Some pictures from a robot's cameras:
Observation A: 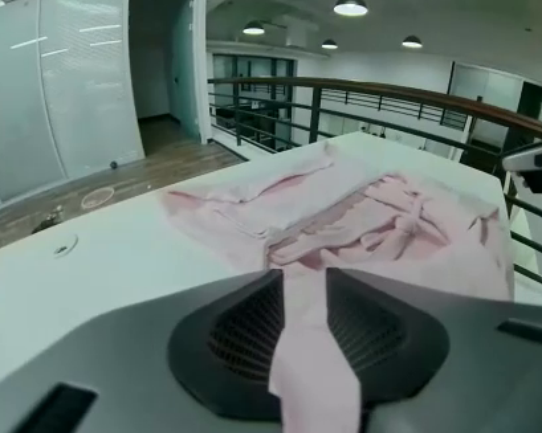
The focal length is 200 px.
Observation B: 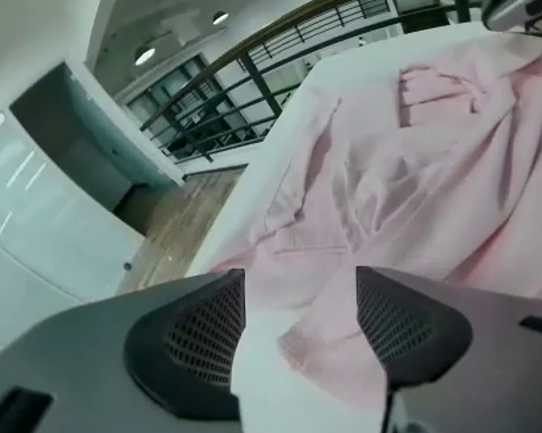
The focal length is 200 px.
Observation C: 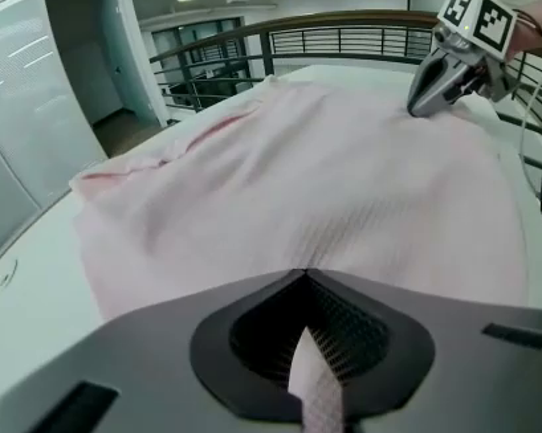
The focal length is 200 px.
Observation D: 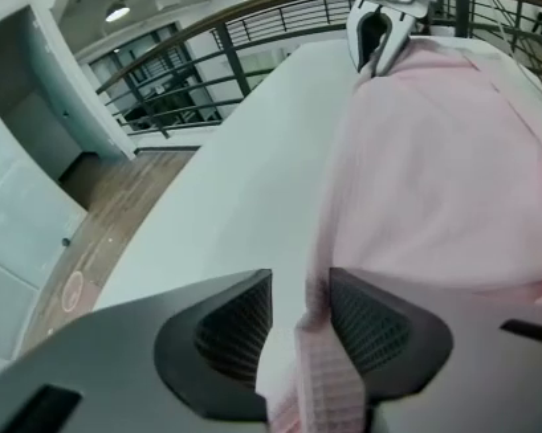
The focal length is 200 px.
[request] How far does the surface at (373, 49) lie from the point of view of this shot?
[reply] About 0.19 meters
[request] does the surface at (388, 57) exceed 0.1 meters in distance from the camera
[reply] Yes
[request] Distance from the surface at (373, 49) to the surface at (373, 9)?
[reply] About 0.06 meters
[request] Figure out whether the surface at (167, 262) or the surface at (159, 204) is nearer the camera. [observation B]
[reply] The surface at (167, 262)
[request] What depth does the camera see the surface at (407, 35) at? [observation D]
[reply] About 0.14 meters
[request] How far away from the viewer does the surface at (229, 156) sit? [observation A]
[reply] About 2.44 meters
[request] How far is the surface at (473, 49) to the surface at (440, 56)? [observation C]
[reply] About 0.06 meters
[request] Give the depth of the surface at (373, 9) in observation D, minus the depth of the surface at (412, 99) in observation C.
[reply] -0.07 meters
